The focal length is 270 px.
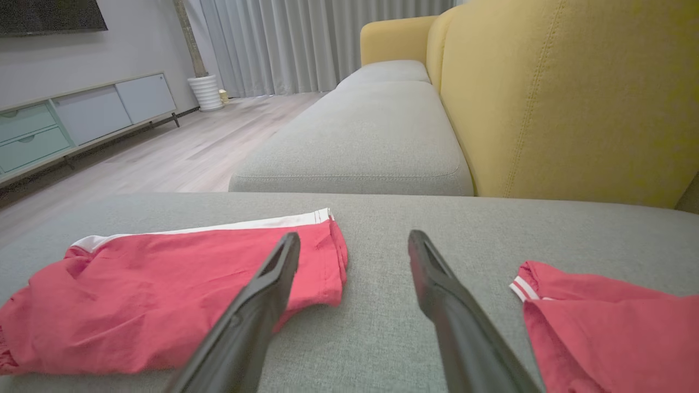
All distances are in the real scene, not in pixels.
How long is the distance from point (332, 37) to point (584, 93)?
139.67 inches

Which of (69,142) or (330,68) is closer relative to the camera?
(69,142)

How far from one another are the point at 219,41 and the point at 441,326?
176.65 inches

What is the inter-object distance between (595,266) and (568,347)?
13.8 cm

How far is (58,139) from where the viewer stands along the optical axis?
1654 mm

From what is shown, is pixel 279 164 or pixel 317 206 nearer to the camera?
pixel 317 206

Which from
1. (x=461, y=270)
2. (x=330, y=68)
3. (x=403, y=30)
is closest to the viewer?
(x=461, y=270)

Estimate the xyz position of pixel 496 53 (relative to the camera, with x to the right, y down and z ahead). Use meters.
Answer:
(0.269, -0.304, 0.485)

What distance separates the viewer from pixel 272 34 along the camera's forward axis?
3320 mm

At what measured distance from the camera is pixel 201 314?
0.630 feet

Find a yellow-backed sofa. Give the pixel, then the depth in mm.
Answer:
[574,98], 361 mm

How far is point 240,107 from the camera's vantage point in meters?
3.171

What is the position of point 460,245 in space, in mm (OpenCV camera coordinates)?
(114, 28, 278)

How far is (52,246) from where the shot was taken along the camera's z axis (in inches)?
14.39

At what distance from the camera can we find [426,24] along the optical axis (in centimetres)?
224.0

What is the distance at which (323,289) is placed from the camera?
0.694 feet

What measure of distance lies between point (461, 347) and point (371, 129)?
2.202ft

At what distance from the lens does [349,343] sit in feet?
0.651
